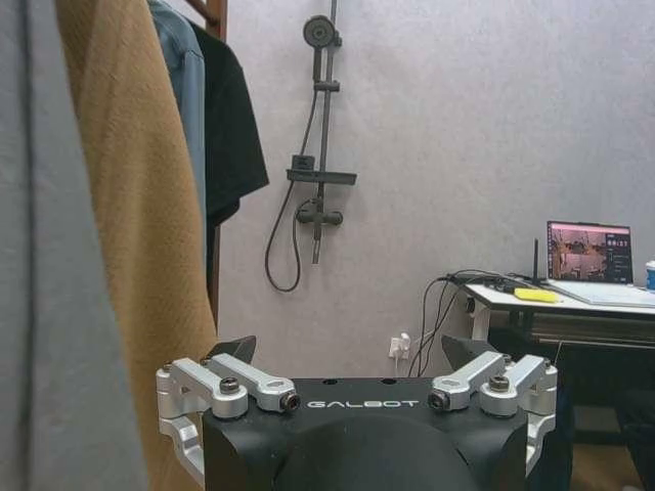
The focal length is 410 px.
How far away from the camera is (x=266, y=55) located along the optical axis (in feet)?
5.398

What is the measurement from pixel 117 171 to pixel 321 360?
62.07 inches

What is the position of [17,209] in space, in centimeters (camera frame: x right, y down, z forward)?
(-20.6, -2.8, 26.2)

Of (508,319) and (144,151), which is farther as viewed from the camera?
(508,319)

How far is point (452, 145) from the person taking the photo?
5.511 ft

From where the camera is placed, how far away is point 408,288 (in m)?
1.751

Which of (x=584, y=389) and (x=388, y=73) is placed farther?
(x=388, y=73)

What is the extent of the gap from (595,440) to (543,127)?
1413 mm

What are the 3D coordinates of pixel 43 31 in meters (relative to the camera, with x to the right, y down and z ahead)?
(-0.191, -0.147, 0.266)

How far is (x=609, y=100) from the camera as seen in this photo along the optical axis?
1.652 m

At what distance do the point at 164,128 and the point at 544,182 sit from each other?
1725 millimetres

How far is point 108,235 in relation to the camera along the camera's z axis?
0.319 metres

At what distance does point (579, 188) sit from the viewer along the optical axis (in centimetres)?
169.4

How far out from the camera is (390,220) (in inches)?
67.63

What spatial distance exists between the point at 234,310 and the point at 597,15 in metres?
1.935

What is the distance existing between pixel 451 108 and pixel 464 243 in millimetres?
568

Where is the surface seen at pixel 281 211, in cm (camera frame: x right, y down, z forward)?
(-20.2, -16.8, 170.8)

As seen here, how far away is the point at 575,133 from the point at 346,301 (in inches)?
47.05

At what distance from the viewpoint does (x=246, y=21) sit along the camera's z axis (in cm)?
163.1

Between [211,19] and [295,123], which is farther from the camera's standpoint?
[295,123]

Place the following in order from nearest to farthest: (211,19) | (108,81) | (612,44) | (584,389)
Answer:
(108,81) < (211,19) < (584,389) < (612,44)

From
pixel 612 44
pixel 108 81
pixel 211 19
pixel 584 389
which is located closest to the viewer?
pixel 108 81

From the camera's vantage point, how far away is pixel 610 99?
1651mm
